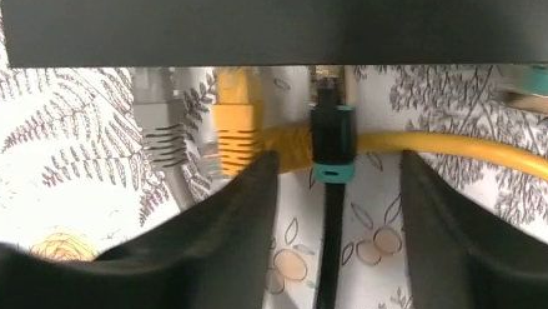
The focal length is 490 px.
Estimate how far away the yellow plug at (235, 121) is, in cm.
14.9
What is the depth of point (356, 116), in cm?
14.9
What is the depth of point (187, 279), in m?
0.060
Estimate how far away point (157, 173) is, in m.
0.178
